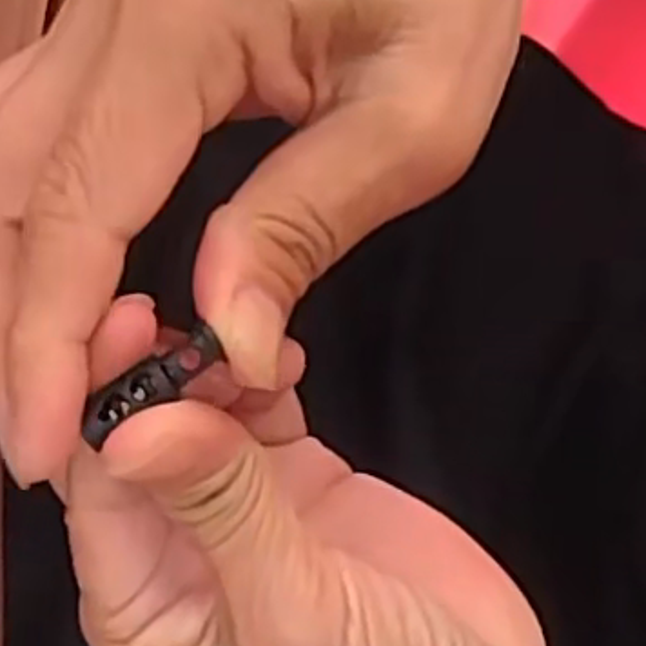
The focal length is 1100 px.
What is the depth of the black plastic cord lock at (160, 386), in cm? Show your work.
Edge pixels: (81, 430), (219, 342)
Real size ≈ 2.9 cm
Size in pixels = √((219 − 81)² + (430 − 342)²) = 164 px
Distance = focal length × real size / size in pixels = 1100 × 2.9 / 164 = 19.5 cm
